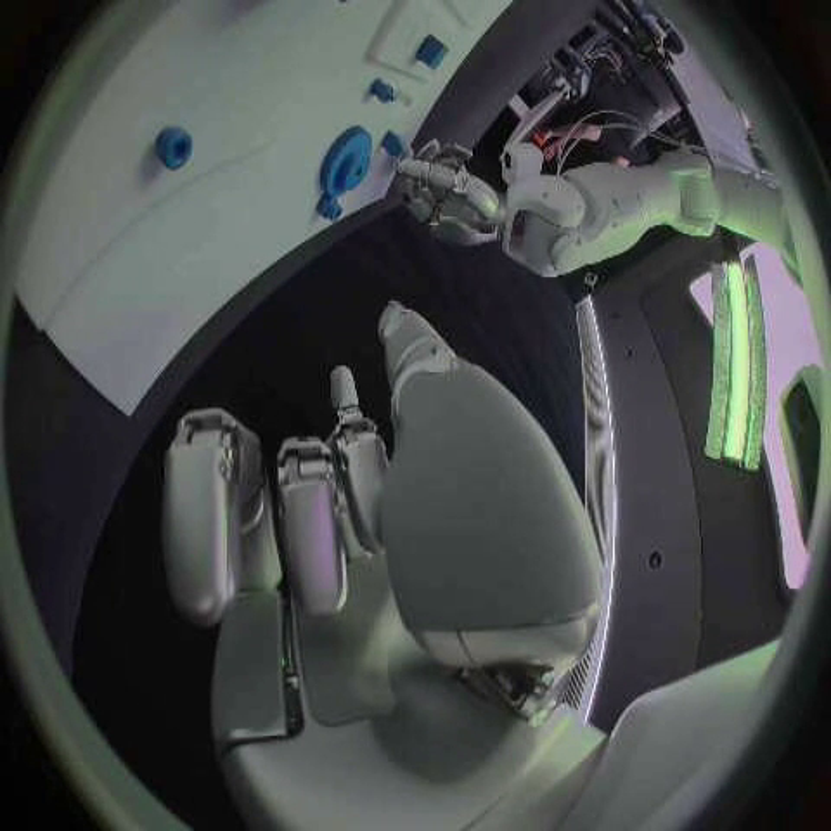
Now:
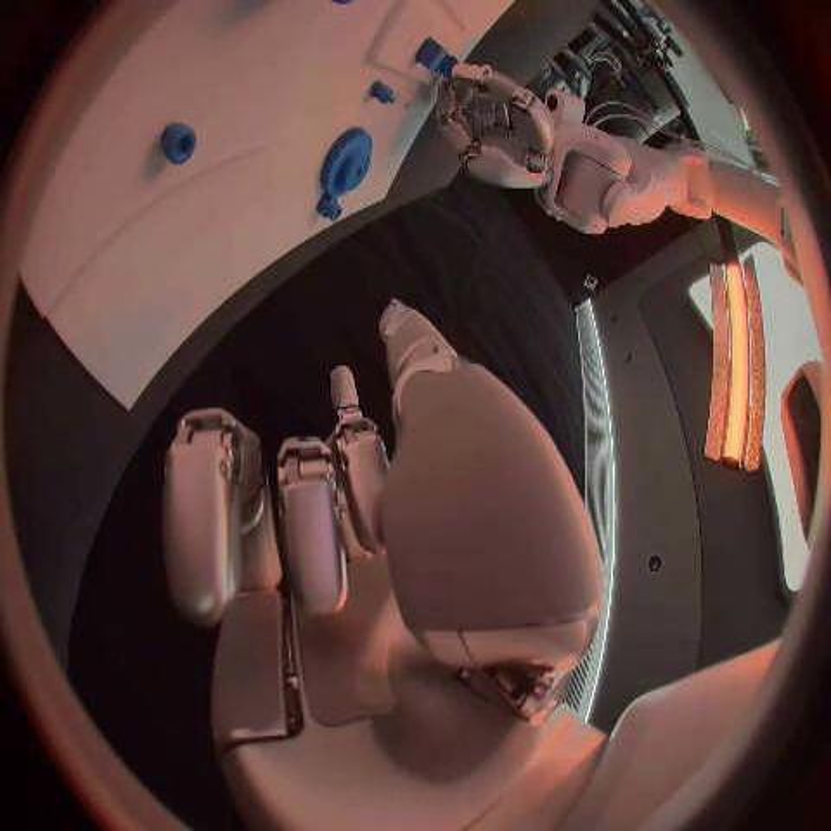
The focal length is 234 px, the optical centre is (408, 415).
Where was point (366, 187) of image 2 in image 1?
[365, 187]
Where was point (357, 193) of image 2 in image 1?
[357, 192]
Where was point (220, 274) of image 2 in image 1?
[220, 277]
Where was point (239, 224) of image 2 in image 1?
[239, 226]
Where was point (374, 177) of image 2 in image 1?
[374, 176]
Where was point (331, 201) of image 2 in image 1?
[331, 201]
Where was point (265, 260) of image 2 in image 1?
[265, 262]
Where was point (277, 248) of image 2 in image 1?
[277, 249]
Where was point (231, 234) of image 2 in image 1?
[230, 236]
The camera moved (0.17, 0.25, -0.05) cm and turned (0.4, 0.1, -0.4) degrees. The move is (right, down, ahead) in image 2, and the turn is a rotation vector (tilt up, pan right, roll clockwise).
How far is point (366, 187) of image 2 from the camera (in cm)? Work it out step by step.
Match in image 1: (365, 187)
Lens distortion: too large to triangulate
Estimated depth ≈ 25.4 cm
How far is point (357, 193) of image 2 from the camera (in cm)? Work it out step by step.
Match in image 1: (357, 192)
Lens distortion: too large to triangulate
Estimated depth ≈ 24.6 cm
